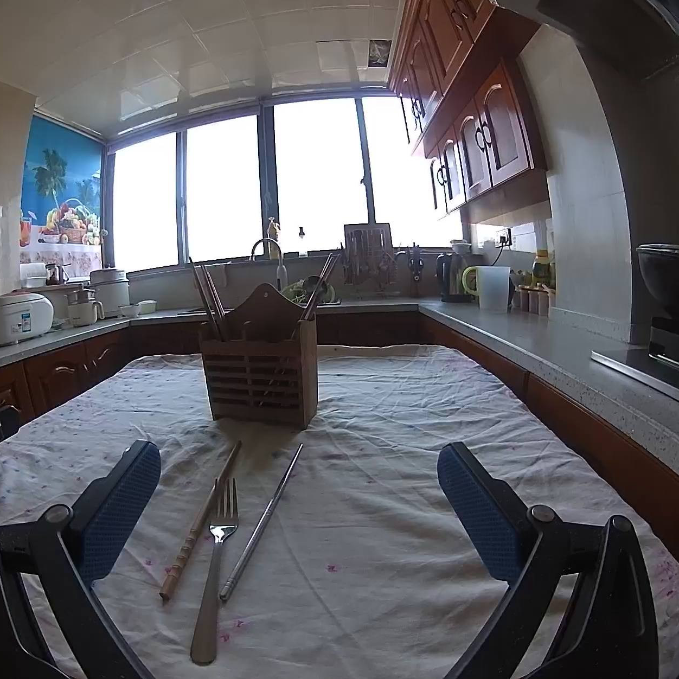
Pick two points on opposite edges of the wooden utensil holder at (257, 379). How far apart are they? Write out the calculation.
Actual size ≈ 13.6 cm
Opposite edges: (257, 320), (259, 421)
Apparent size = √((259 − 257)² + (421 − 320)²) = 101 px
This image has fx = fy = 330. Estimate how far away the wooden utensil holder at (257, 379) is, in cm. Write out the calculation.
Depth = focal length × actual size ÷ apparent size = 330 × 13.6 ÷ 101 = 44.4 cm
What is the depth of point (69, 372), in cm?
115.5
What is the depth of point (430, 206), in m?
1.86
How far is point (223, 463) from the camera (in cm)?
34.2
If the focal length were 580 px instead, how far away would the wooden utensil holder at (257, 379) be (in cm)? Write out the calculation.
Depth = focal length × actual size ÷ apparent size = 580 × 13.6 ÷ 101 = 78.1 cm
